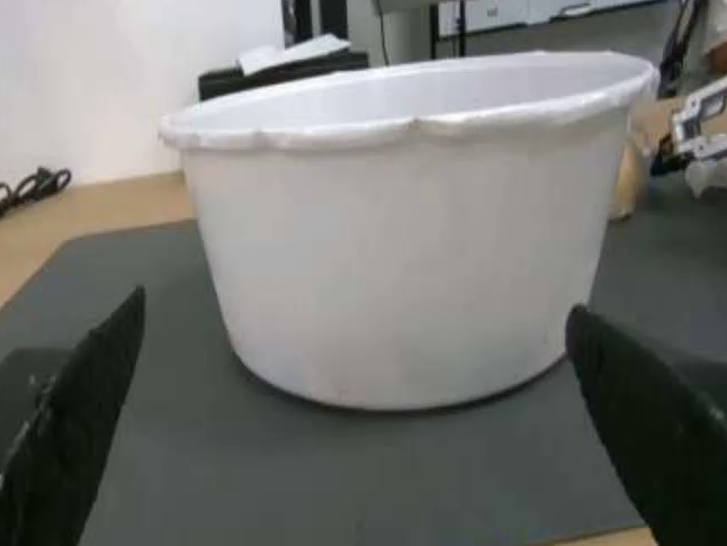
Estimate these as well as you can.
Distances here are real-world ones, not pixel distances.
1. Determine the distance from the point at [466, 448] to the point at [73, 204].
55.5cm
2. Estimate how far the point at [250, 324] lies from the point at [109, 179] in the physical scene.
57.0cm
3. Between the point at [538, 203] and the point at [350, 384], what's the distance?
8.8cm
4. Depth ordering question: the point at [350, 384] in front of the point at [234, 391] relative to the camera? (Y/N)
Y
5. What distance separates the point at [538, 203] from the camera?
20.7cm
